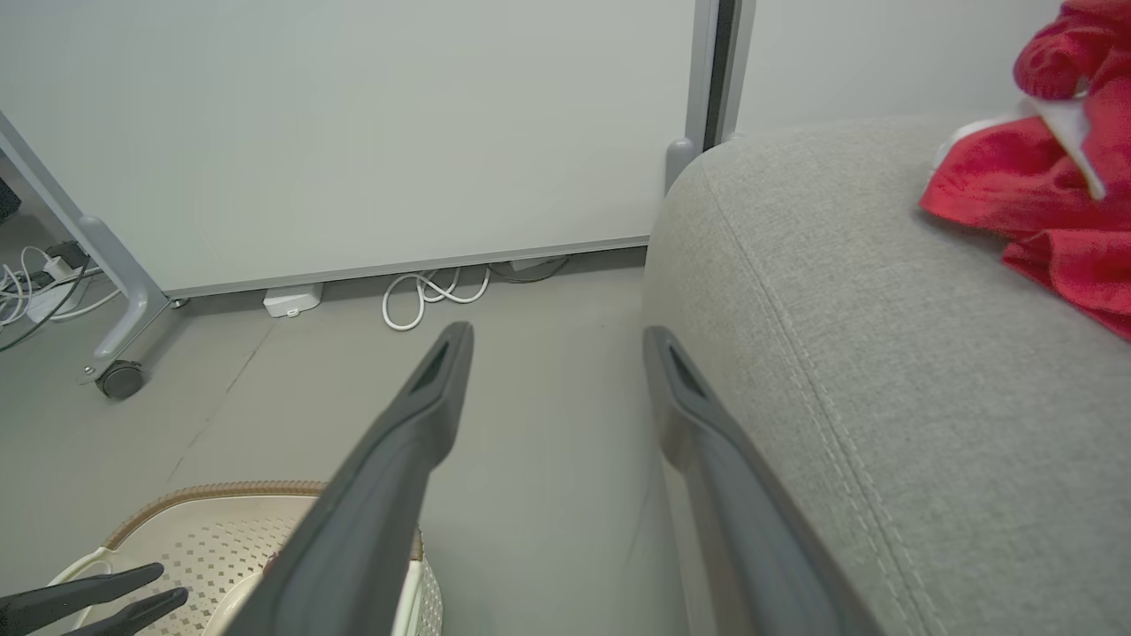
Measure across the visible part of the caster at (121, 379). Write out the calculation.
Physical size ≈ 6.5 cm
Opposite edges: (106, 395), (137, 364)
Size in pixels = sqrt((137 - 106)^2 + (395 - 364)^2) = 44 px
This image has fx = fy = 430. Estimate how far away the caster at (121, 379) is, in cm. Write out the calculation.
Distance from the camera = focal length * physical size / size in pixels = 430 * 6.5 / 44 = 63.5 cm
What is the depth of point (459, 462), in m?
0.54
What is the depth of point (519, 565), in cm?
44.8
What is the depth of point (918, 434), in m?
0.15
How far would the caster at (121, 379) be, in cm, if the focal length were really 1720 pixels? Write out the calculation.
Distance from the camera = focal length * physical size / size in pixels = 1720 * 6.5 / 44 = 254.1 cm
